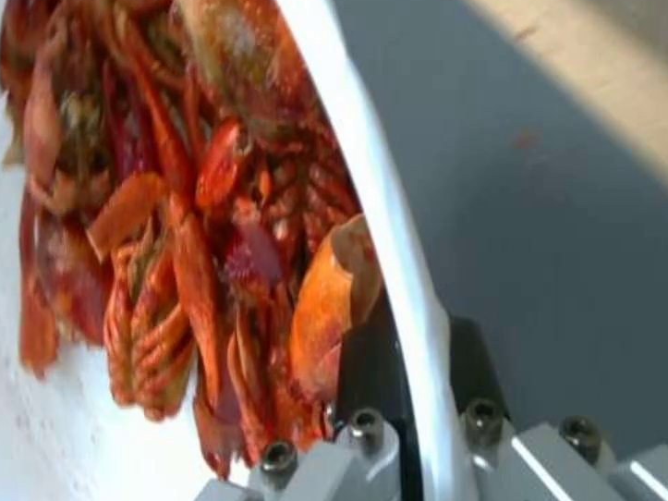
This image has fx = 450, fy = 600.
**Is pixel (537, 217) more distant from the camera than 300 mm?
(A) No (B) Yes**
(A)

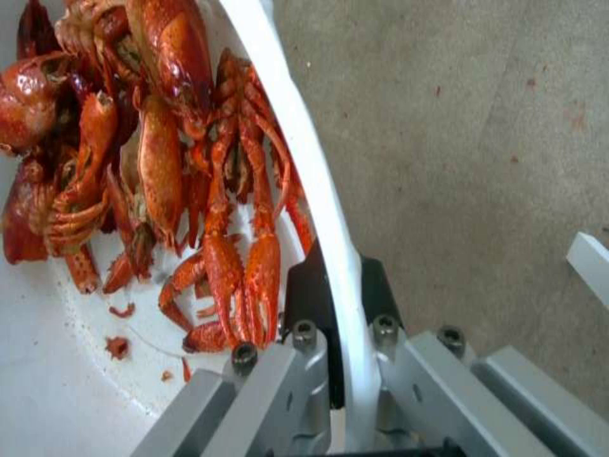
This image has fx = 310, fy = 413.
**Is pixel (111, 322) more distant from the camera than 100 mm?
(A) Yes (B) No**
(A)

